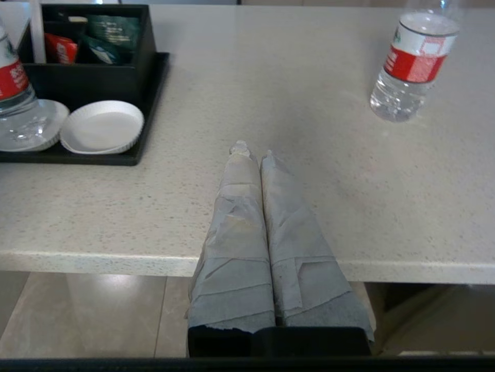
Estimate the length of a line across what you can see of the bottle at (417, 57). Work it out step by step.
Physical span ≈ 6.1 cm
Edge pixels: (390, 47), (440, 66)
Apparent span = √((440 − 390)² + (66 − 47)²) = 53 px
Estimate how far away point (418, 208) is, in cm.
34.3
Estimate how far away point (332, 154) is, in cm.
39.7
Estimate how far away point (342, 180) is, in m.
0.371
